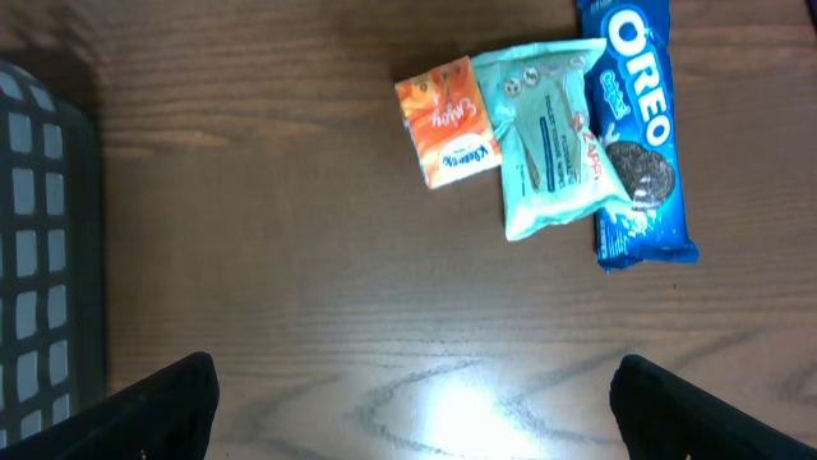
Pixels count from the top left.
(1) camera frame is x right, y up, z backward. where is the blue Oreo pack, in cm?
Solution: [14.9, -0.2, -26.6]
